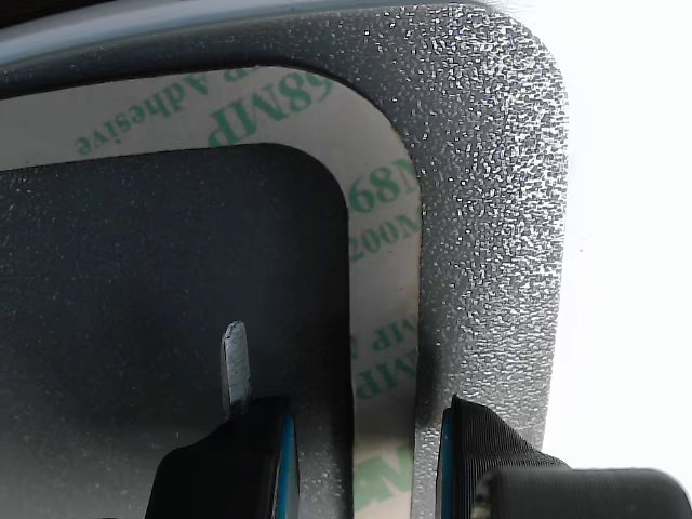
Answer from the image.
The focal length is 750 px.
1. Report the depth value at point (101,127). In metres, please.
0.096m
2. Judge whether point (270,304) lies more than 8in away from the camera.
nope
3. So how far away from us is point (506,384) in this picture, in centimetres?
13.0cm
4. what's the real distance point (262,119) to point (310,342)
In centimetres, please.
3.9cm
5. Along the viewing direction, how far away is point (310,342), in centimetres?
12.0cm
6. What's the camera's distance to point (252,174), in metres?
0.105m
